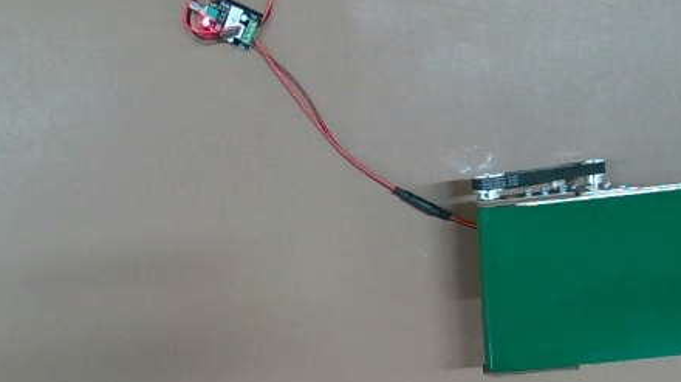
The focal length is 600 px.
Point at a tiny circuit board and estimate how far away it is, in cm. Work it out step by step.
Position in the image: (234, 19)
Endpoints: (205, 8), (254, 33)
Apparent size = sqrt((254 - 205)**2 + (33 - 8)**2) = 55 px
Actual size ~ 5.1 cm
Depth = focal length * actual size / apparent size = 600 * 5.1 / 55 = 55.6 cm
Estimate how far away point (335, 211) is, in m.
0.58
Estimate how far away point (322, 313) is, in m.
0.60
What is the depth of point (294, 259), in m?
0.59
